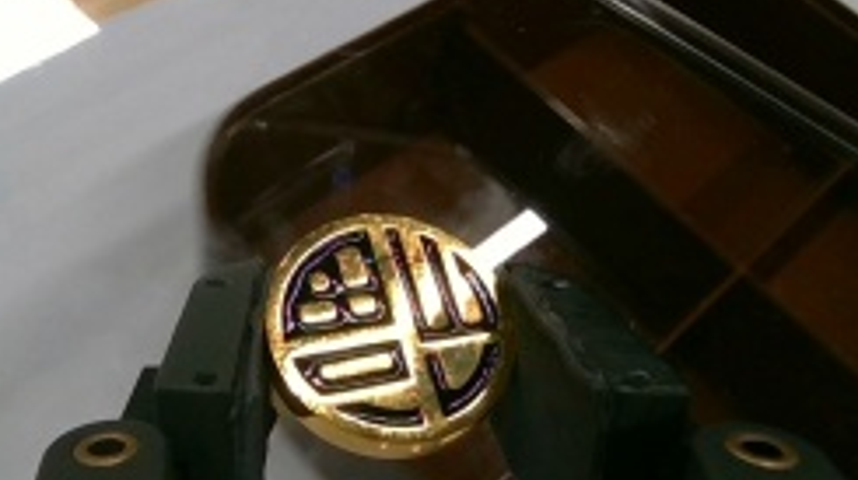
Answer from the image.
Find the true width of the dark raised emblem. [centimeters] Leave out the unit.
2.9
